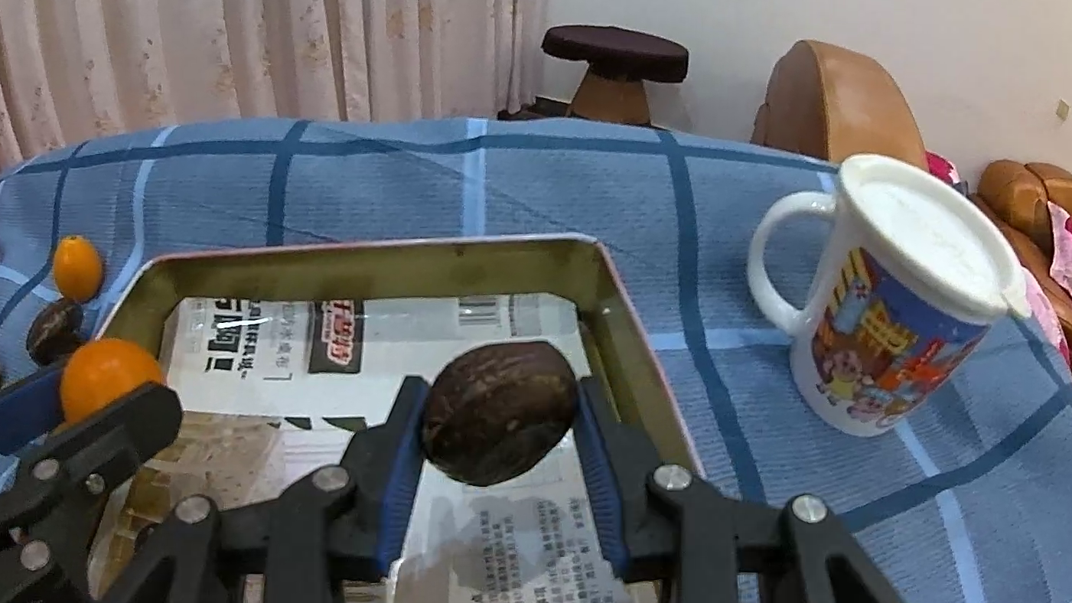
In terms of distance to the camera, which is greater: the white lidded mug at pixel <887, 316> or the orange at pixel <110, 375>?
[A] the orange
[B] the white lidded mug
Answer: [B] the white lidded mug
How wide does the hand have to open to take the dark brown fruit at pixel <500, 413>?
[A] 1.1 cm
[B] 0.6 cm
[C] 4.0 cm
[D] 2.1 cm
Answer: [C] 4.0 cm
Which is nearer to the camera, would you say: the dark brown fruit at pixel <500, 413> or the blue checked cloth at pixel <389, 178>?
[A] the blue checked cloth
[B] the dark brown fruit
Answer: [B] the dark brown fruit
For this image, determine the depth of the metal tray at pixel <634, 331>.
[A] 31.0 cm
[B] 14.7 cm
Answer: [B] 14.7 cm
